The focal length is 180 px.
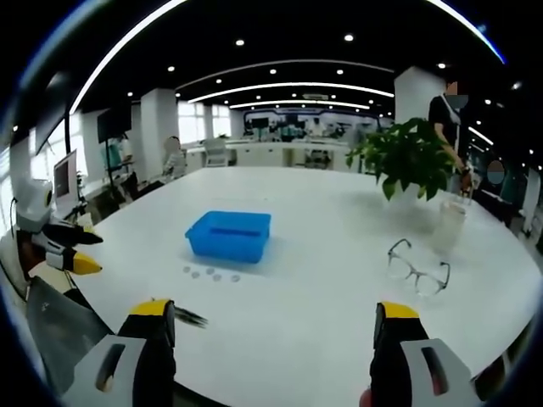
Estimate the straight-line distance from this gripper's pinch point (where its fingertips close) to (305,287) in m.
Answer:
0.18

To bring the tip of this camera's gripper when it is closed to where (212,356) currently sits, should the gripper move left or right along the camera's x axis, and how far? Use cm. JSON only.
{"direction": "left", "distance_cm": 8.3}

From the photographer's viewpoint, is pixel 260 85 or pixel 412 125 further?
pixel 260 85

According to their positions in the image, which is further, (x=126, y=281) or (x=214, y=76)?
(x=214, y=76)

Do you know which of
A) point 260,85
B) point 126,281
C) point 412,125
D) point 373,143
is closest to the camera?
point 126,281

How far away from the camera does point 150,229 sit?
461 mm

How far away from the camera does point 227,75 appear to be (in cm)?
329.3

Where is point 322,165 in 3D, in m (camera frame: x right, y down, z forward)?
(1.284, -1.355, 4.406)

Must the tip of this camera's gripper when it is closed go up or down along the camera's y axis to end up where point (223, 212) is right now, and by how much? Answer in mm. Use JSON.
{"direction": "up", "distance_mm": 75}

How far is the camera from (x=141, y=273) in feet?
0.98

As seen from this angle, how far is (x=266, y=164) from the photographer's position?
108.56 inches

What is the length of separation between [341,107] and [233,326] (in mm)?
5957

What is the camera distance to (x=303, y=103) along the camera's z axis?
468.8 centimetres

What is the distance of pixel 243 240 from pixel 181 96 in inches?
231.80

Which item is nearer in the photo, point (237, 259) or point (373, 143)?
point (237, 259)

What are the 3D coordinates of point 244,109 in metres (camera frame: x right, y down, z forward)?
(-0.952, -3.602, 5.147)

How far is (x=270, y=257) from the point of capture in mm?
360

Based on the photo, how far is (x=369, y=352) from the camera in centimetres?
16.4

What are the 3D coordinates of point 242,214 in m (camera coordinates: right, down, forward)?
(-0.075, -0.007, 0.427)

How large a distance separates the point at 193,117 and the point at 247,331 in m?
6.30

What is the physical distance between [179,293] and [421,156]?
0.64m

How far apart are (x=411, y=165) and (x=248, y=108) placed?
19.698 ft

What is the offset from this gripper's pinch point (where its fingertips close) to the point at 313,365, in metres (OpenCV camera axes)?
(0.046, 0.121, 0.037)

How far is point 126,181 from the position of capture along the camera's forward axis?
6.054 ft

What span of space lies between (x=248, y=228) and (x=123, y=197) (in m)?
2.33

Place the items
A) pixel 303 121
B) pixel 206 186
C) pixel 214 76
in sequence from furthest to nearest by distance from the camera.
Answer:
pixel 303 121 > pixel 214 76 > pixel 206 186

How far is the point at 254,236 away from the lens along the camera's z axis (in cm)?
42.8
